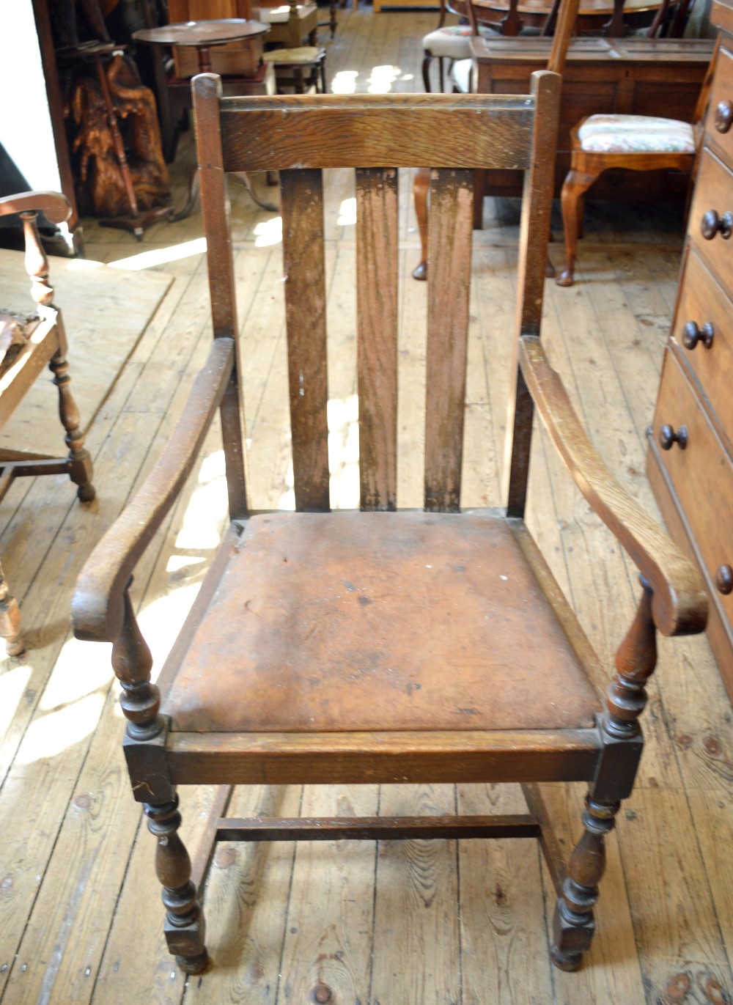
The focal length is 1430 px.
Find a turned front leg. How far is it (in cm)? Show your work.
Pixel: (157, 791)
Endpoints: (127, 586), (193, 972)
Span in pixels = sqrt((193 - 127)**2 + (972 - 586)**2) = 392 px
Actual span ~ 45.7 cm
Distance = focal length * actual span / span in pixels = 1430 * 45.7 / 392 = 166.7 cm
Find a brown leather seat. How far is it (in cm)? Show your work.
Pixel: (380, 630)
Endpoints: (196, 630), (564, 633)
Span in pixels = sqrt((564 - 196)**2 + (633 - 630)**2) = 368 px
Actual span ~ 45.2 cm
Distance = focal length * actual span / span in pixels = 1430 * 45.2 / 368 = 175.6 cm
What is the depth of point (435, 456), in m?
2.01
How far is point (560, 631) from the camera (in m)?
1.77
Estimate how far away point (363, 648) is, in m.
1.75
